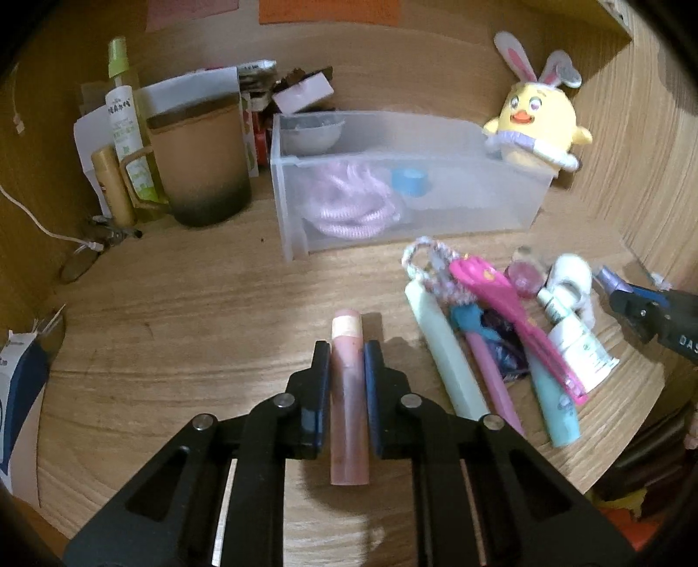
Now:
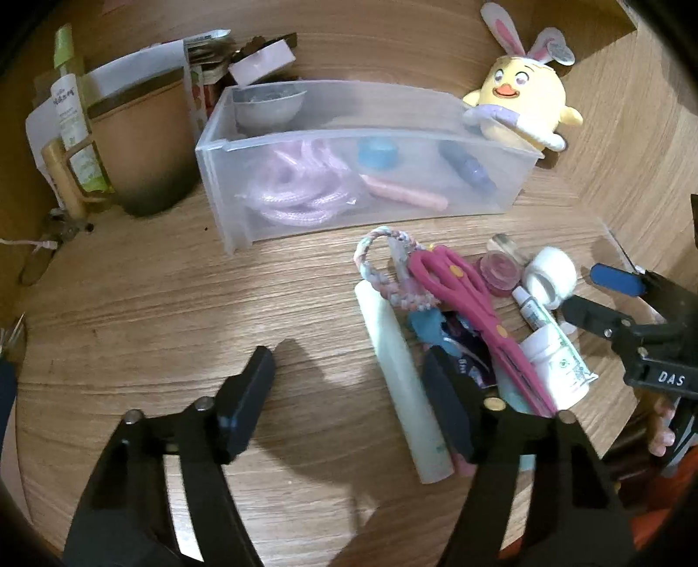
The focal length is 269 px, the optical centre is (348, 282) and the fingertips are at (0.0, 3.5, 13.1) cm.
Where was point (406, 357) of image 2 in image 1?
[453, 344]
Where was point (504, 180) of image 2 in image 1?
[525, 200]
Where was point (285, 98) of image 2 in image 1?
[327, 127]
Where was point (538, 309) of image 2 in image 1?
[561, 306]
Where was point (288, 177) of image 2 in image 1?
[338, 195]
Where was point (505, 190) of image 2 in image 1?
[525, 209]
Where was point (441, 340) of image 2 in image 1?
[481, 329]
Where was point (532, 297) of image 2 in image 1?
[554, 297]
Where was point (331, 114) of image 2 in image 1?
[366, 143]
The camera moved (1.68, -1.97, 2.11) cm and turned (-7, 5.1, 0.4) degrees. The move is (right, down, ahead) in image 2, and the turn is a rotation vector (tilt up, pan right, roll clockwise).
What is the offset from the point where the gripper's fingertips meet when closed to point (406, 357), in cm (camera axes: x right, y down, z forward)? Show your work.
In image 1: (453, 344)
Lens distortion: small
With the camera's turn undone = (453, 344) rotated by (7, -5.1, -0.4) degrees = (425, 308)
Shift in y = 308 - 357 = -49 px
Pixels from centre = 308 - 282 = 26 px
Depth = (focal length · move down - pixels from centre · move ahead) / shift = (269 · (-1.97) - 26 · 2.11) / (-49) = (-529.93 - 54.86) / (-49) = -584.79 / (-49) = 11.9 cm
Right of the camera ≈ 2.7 cm
Down from the camera ≈ 3.5 cm
From the fingertips = (right, down, depth) - fingertips = (2.7, 3.5, 11.9) - (0.0, 3.5, 13.1) = (2.7, 0.0, -1.2) cm
Would closing now pinch that exact spot? maybe
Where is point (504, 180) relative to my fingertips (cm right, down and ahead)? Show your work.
In image 1: (525, 200)
Lens distortion: too large to triangulate
Estimated depth ≈ 18.7 cm
Right of the camera ≈ 13.2 cm
Down from the camera ≈ -8.6 cm
From the fingertips = (right, down, depth) - fingertips = (13.2, -8.6, 18.7) - (0.0, 3.5, 13.1) = (13.2, -12.1, 5.6) cm
Would closing now pinch that exact spot? no
